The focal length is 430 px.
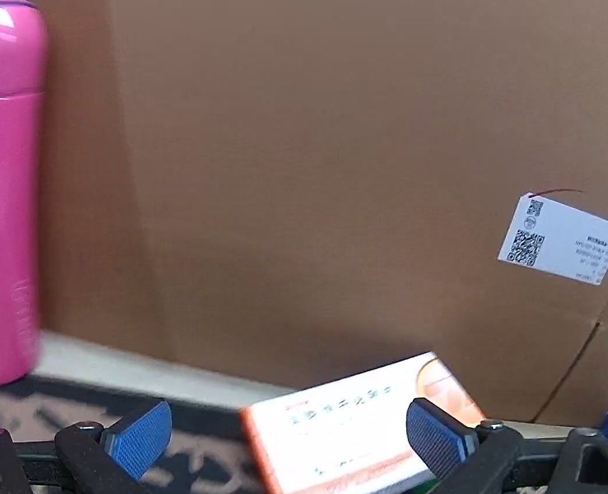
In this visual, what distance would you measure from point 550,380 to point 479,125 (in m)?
0.17

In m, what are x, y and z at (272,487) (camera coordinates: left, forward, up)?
(0.012, 0.145, -0.090)

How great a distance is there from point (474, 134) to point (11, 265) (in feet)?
0.69

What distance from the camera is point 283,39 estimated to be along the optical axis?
158mm

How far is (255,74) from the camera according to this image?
0.16m

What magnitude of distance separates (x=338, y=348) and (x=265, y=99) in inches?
5.05

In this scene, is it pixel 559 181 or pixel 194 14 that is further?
pixel 559 181

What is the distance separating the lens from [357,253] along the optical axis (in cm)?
19.7

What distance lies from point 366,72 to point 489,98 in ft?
0.18

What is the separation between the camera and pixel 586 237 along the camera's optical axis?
7.65 inches

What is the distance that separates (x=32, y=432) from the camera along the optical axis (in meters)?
0.14

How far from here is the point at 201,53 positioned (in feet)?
0.52

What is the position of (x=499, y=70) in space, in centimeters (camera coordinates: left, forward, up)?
(-8.4, 16.2, 7.8)

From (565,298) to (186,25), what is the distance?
0.23 m

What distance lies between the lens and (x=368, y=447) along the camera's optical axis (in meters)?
0.16

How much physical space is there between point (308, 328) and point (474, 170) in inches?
4.38

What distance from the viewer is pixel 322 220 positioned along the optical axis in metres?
0.19

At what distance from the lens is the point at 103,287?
0.20 meters

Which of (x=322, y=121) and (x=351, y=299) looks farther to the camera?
(x=351, y=299)

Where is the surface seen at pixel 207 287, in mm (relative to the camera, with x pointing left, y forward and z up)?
(46, 202, -19)

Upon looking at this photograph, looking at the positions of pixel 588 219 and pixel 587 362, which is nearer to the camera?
pixel 588 219

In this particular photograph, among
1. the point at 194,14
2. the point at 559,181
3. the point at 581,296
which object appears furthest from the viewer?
the point at 581,296

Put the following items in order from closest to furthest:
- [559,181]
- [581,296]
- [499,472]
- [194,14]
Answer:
1. [499,472]
2. [194,14]
3. [559,181]
4. [581,296]
